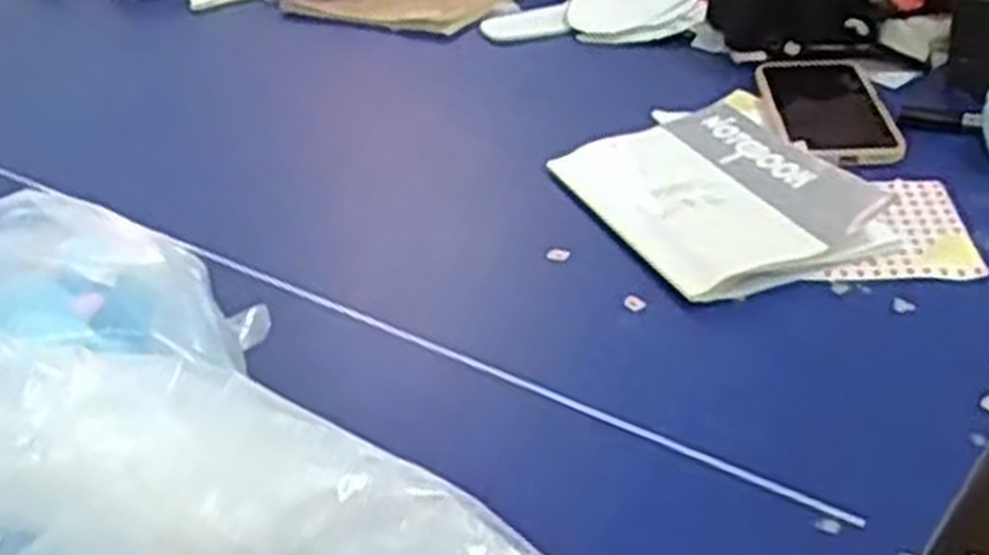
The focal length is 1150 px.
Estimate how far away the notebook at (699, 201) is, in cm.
73.2
